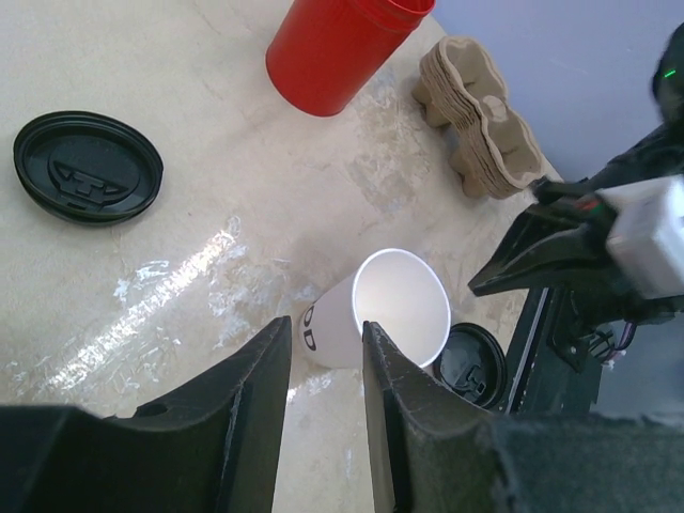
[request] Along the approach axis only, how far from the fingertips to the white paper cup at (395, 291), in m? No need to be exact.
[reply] Roughly 0.13m.
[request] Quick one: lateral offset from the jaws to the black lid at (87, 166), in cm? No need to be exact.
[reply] Approximately 19cm left.
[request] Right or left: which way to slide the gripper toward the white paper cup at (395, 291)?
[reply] Should be right.
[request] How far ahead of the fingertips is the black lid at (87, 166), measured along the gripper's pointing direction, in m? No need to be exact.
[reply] 0.18m more.
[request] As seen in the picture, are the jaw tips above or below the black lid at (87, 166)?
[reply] The jaw tips appear below the black lid at (87, 166) in the picture.
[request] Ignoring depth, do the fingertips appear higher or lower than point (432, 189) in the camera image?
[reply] In the camera image, the fingertips appear lower than point (432, 189).
